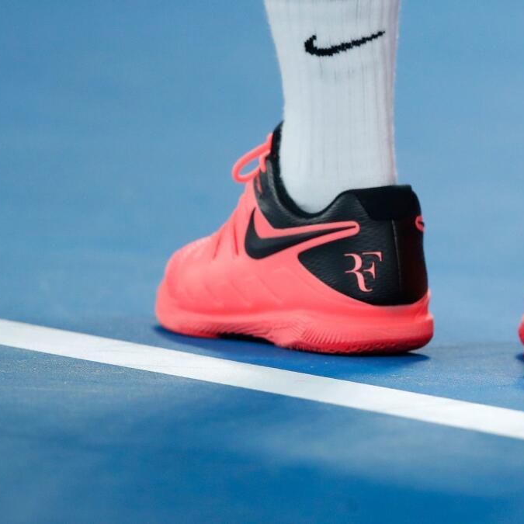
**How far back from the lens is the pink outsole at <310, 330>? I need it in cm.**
Estimated at 111.4 cm.

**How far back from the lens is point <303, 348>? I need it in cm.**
Estimated at 112.2 cm.

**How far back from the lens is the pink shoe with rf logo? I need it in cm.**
Estimated at 112.6 cm.

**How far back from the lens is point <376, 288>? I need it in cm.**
Estimated at 110.5 cm.

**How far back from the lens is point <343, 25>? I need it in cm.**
Estimated at 111.5 cm.

